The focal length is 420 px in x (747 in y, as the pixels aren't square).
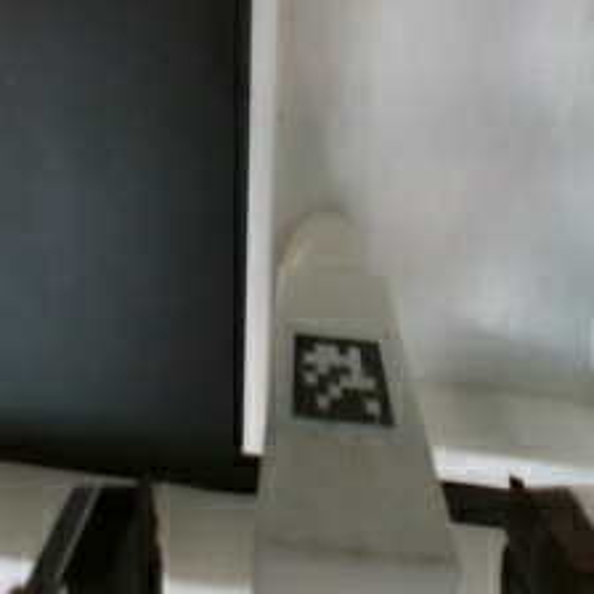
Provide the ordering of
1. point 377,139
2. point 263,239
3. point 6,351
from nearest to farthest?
1. point 263,239
2. point 377,139
3. point 6,351

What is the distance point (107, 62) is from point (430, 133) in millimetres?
107

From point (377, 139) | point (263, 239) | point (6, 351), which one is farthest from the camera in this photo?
point (6, 351)

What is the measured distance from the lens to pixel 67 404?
0.167m

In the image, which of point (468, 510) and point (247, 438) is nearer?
point (247, 438)

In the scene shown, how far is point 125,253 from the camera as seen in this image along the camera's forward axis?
0.152 meters

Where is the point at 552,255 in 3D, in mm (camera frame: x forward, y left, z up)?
(149, -89, 7)

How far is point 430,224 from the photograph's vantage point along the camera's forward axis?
0.146 m

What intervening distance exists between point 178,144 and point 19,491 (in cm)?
10.4

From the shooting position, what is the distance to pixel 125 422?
0.553 ft

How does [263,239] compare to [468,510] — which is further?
[468,510]

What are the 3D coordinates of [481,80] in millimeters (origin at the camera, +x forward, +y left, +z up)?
(135, -58, 38)

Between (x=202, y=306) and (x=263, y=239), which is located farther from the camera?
(x=202, y=306)

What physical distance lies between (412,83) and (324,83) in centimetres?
2.8

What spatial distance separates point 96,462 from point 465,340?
0.149 metres

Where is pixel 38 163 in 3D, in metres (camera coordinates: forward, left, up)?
(0.145, 0.091, 0.025)

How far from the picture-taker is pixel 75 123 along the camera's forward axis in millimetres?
142

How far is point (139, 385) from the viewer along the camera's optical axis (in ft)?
0.541

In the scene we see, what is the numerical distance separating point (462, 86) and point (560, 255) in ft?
0.169

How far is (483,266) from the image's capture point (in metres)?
0.149

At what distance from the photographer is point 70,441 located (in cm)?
17.1

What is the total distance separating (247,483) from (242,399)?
0.91 inches

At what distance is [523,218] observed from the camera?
0.145 m
